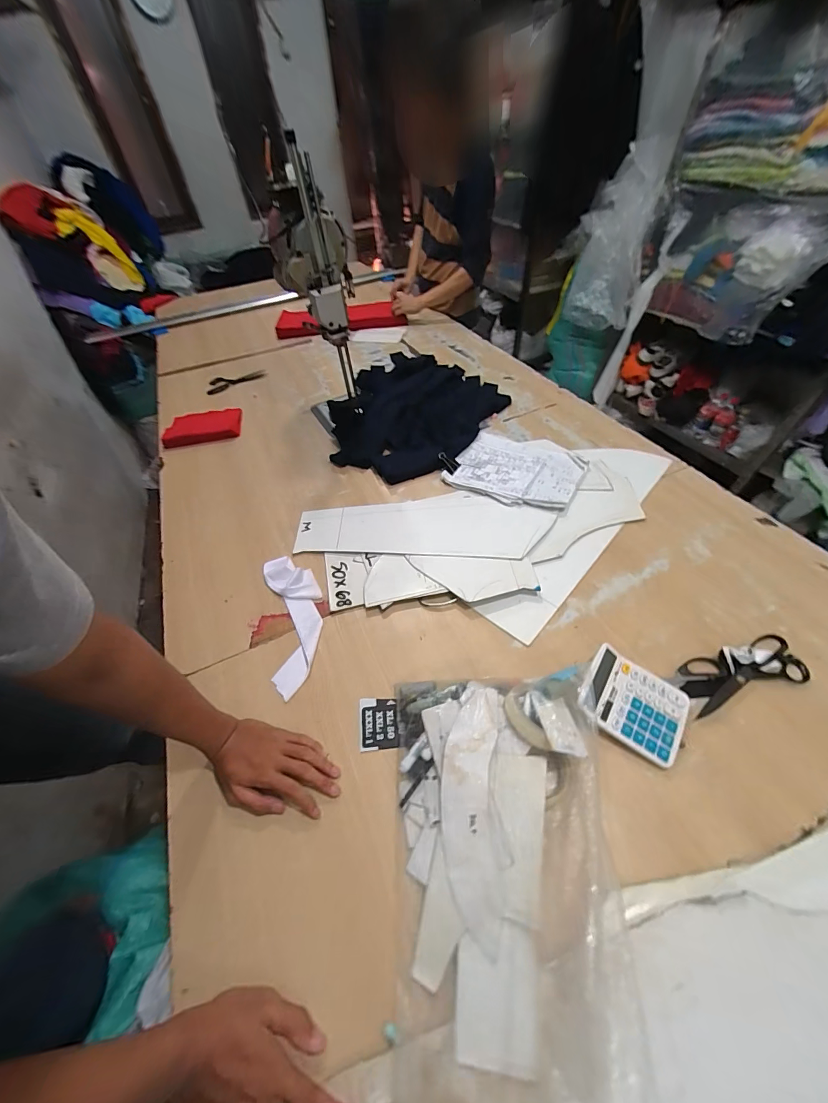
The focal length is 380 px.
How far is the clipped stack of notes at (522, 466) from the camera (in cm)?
91.7
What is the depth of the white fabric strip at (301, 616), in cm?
71.1
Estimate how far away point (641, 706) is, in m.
0.541
